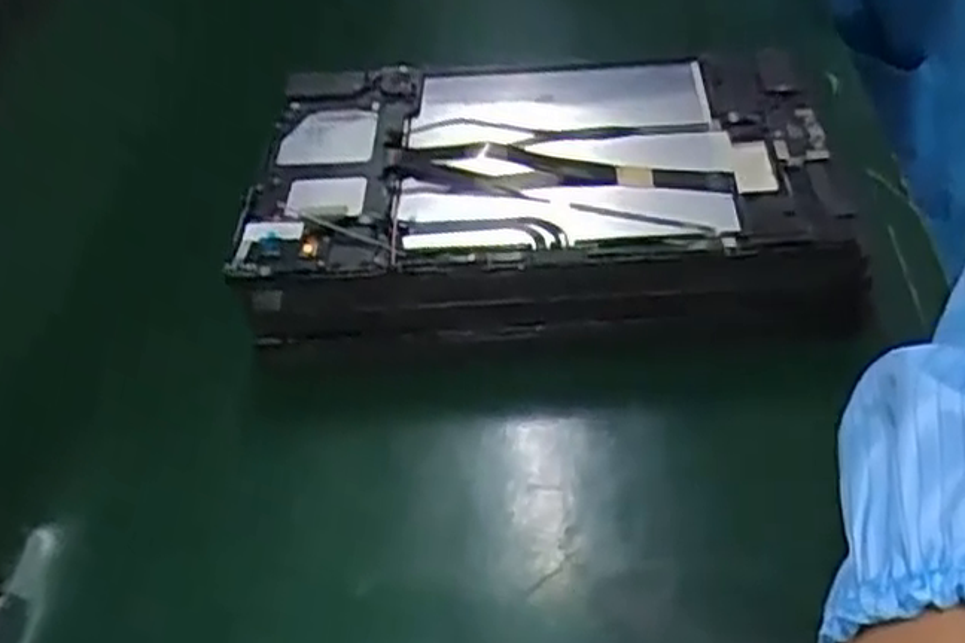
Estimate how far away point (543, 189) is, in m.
0.411
